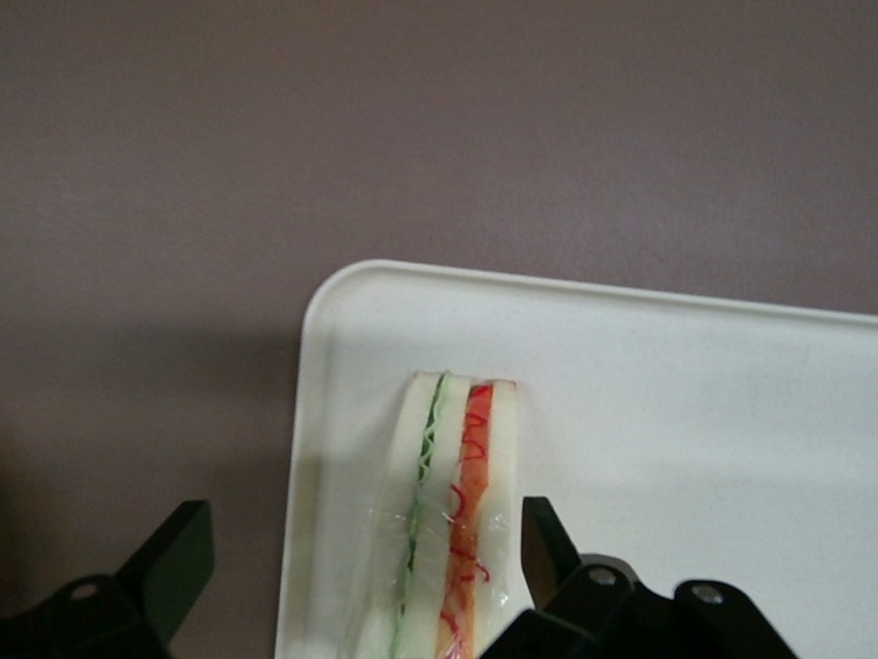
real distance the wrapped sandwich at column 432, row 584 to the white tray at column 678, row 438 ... 13.6 centimetres
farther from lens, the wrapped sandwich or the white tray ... The white tray
